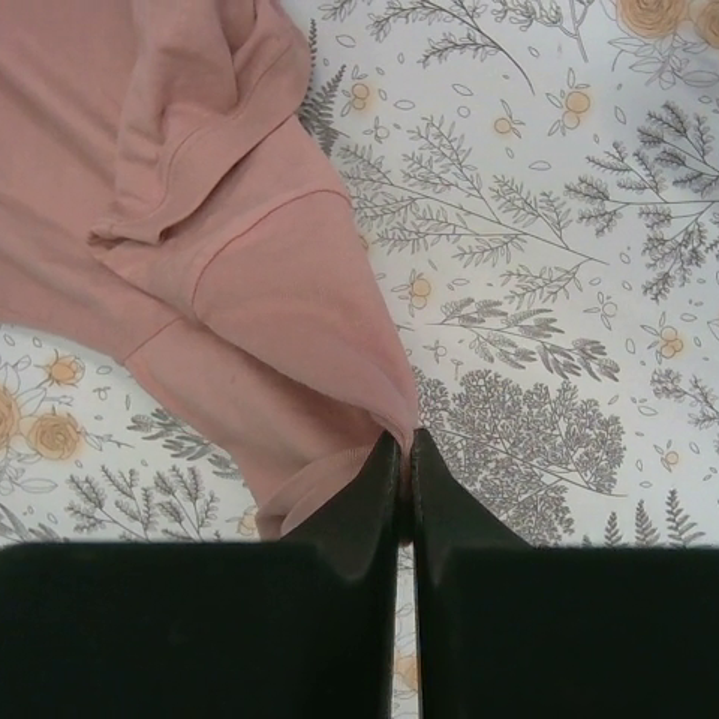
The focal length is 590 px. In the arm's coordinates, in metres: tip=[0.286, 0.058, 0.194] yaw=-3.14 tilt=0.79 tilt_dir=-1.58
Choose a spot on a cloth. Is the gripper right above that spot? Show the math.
Cloth: at (137, 201)
Spot straight below the gripper: (406, 373)
Offset right in the image ≈ -0.130 m
Offset up in the image ≈ 0.086 m
Image right, in the arm's axes = (cos(yaw), sin(yaw)) = (cos(-3.14), sin(-3.14)) = (-1.000, -0.002)
Image up, in the arm's axes = (-sin(yaw), cos(yaw)) = (0.002, -1.000)
Move = offset right * image right + offset up * image up = -0.130 * (-1.000, -0.002) + 0.086 * (0.002, -1.000) = (0.130, -0.086) m
New position = tip + move = (0.286, 0.058) + (0.130, -0.086) = (0.416, -0.028) m
Distance to move = sqrt(0.130^2 + (-0.086)^2) = 0.156 m
Lined up (within 0.02 m)? 0.156 >= 0.02, so no
